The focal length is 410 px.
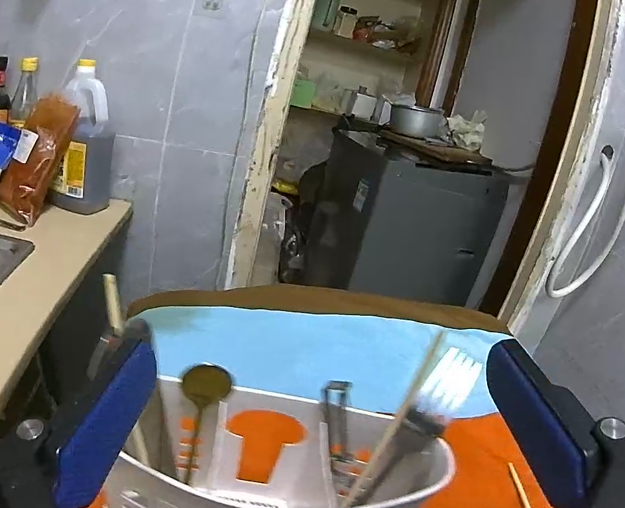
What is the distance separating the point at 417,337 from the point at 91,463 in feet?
1.504

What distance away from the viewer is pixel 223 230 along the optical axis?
0.765 meters

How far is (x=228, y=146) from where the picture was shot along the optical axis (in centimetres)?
69.8

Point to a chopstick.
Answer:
[114, 306]

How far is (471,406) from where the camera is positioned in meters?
0.410

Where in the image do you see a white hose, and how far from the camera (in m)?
(578,231), 0.733 m

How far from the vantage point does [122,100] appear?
0.627m

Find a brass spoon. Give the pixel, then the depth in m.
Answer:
[206,385], 0.197 m

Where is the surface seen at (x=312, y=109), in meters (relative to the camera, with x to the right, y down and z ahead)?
(-0.002, -0.692, 1.873)

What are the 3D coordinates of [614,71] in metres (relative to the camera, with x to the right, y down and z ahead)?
(0.730, -0.426, 0.710)

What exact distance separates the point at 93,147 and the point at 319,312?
1.428ft

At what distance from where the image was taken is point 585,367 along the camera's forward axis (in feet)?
2.713

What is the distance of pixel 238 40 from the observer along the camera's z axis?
61.8cm

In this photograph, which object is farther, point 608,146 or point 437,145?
point 437,145

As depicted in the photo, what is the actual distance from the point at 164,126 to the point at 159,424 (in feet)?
1.924

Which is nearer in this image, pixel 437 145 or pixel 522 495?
pixel 522 495

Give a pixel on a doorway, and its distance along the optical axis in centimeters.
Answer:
(453, 91), 175.2 centimeters

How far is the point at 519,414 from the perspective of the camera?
89mm

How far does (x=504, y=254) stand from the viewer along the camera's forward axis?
1.031 metres

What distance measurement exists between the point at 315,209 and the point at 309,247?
0.167m

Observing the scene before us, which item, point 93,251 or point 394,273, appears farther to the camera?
point 394,273
